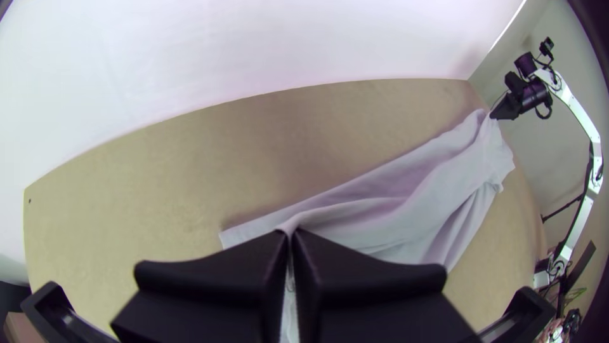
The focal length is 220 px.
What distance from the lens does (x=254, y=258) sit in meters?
0.061

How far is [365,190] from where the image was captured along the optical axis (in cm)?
22.4

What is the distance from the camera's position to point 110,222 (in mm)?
165

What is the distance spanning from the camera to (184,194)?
0.652 ft

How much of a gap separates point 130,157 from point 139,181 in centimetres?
3.6

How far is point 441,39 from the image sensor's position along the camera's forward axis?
34.5cm

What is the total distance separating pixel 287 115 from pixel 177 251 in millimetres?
200

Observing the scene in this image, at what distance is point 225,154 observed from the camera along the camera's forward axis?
0.228 meters

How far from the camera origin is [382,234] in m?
0.189

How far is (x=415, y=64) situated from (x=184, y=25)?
1.523 feet

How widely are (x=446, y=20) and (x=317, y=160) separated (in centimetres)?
44.1

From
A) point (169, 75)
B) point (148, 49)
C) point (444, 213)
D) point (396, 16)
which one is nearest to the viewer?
point (148, 49)

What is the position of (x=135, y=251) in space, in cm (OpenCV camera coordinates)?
(-14.9, 7.4, 16.3)

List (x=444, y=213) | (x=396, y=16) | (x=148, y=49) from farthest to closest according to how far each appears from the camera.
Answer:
(x=396, y=16), (x=444, y=213), (x=148, y=49)

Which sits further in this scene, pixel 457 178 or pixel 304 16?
pixel 457 178

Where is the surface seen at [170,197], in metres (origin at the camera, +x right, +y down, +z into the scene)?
(-0.119, 0.023, 0.195)

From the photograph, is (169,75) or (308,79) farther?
(308,79)

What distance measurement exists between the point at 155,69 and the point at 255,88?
0.448ft

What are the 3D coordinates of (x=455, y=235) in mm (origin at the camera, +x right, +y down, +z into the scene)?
(231, 87, 233)

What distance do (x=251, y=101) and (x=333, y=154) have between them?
0.405ft

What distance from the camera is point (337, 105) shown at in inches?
11.74

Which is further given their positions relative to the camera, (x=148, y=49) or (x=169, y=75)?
(x=169, y=75)

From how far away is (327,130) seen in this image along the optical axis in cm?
27.2
